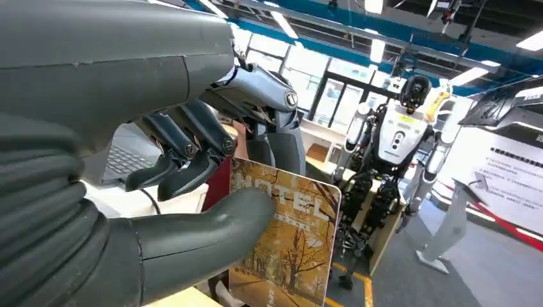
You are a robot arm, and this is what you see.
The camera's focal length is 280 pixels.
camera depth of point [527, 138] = 315 cm
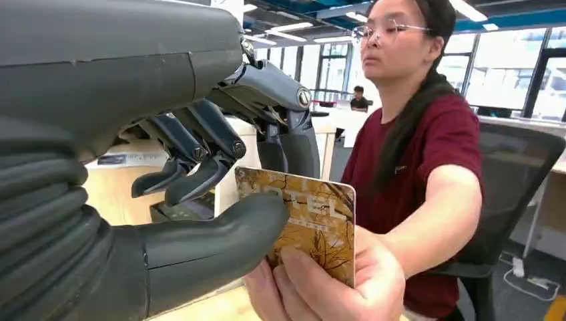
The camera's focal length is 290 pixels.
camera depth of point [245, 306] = 38 cm
